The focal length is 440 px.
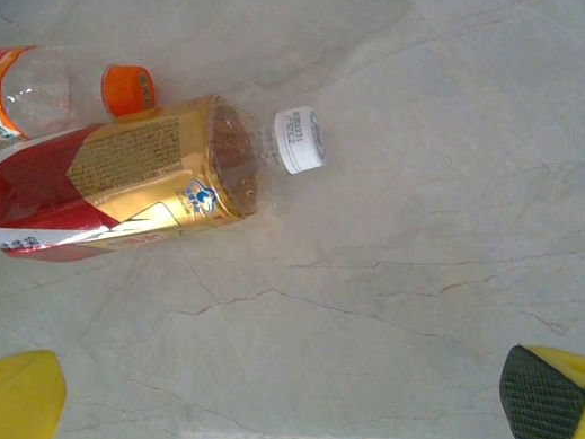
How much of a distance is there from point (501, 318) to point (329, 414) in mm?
104

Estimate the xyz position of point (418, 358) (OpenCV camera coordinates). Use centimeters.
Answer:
(6.5, 7.2, 23.4)

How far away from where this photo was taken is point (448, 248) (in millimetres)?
230

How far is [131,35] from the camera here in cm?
28.0

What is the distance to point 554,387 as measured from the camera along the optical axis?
80mm

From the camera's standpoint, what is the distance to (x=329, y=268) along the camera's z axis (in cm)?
24.6

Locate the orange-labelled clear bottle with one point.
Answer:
(5,90)

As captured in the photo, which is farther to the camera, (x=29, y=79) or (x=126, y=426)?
(x=126, y=426)

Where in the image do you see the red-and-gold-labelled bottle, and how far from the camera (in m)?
[113,192], 0.207 m

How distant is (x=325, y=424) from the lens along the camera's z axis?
24.7cm

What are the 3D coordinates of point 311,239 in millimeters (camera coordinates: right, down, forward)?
(10, 11, 249)

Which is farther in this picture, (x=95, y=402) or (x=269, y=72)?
(x=95, y=402)

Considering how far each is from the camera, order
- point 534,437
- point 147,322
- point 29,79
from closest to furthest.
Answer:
1. point 534,437
2. point 29,79
3. point 147,322

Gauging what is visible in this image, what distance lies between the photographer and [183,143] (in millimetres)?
199

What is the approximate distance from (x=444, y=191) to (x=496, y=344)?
8.0cm

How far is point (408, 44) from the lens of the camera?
23.4 cm

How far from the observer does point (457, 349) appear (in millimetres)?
229

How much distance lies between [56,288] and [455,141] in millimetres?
267

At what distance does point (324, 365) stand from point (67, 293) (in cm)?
17.8
